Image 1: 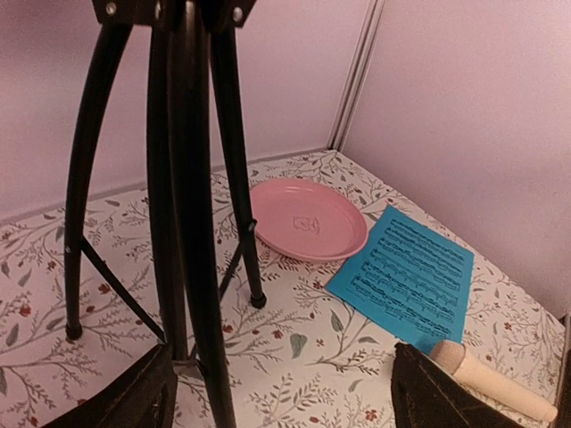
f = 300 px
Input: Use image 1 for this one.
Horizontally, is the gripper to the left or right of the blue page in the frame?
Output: Left
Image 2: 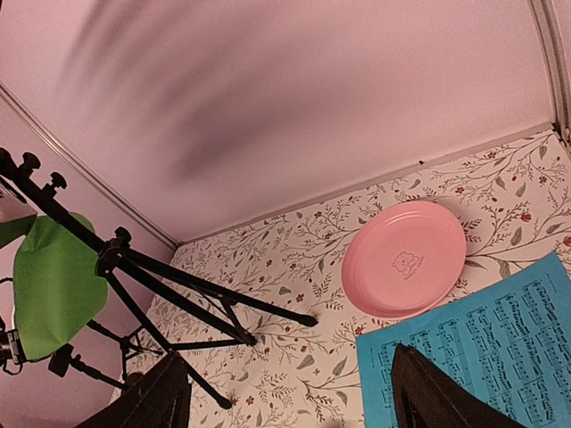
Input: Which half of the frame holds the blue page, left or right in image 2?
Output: Right
